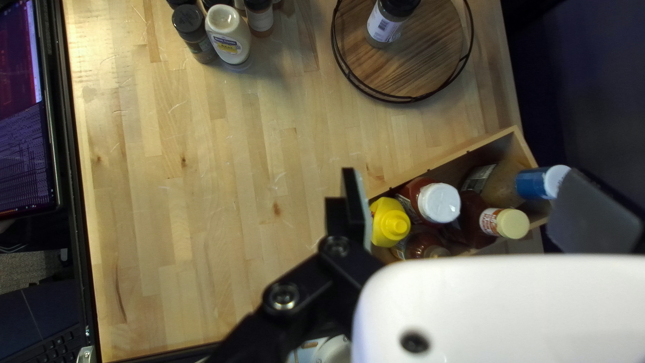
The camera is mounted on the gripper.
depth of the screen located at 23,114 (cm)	58.1
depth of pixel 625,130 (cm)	62.6
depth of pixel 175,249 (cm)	57.7
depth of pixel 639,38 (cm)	58.8
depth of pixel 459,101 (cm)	63.4
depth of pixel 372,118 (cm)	61.9
